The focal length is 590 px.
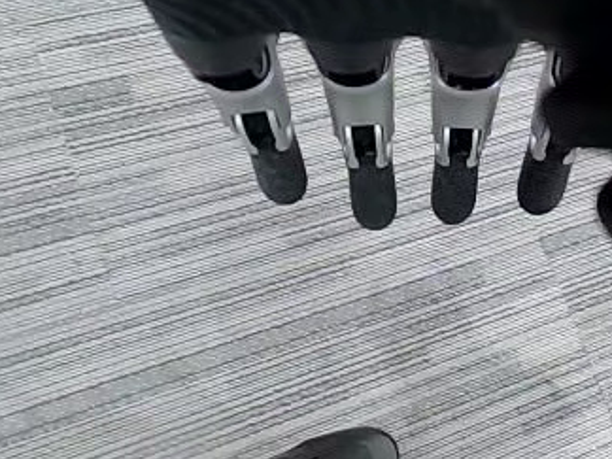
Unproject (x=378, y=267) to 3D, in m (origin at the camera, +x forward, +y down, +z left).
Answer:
(0.612, 0.039, -0.076)

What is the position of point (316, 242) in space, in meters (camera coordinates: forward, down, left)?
(0.619, 0.014, -0.012)

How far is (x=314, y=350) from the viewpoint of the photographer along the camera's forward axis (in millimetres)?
589

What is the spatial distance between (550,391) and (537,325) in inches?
2.80

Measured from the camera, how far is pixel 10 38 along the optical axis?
67.1cm

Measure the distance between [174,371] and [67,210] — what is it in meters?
0.19

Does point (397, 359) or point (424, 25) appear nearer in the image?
point (424, 25)

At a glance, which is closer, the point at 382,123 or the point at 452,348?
the point at 382,123

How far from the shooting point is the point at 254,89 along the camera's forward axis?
0.429ft

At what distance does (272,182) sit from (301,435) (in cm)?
43.6

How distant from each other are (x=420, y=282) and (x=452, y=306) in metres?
0.04

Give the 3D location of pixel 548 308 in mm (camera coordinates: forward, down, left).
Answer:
(601, 85, -261)

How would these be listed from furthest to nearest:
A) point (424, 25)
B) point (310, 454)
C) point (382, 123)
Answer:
1. point (310, 454)
2. point (382, 123)
3. point (424, 25)

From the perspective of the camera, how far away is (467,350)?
589mm

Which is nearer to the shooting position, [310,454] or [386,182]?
[386,182]

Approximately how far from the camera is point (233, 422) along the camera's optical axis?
57.2cm

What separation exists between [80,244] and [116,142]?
4.25 inches

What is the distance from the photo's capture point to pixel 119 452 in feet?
1.86

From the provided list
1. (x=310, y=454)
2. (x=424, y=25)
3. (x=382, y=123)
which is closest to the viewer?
(x=424, y=25)

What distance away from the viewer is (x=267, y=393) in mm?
578

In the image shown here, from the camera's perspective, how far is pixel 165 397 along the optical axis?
1.900 feet

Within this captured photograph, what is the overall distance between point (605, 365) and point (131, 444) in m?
0.48

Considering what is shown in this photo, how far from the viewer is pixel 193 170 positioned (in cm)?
63.8
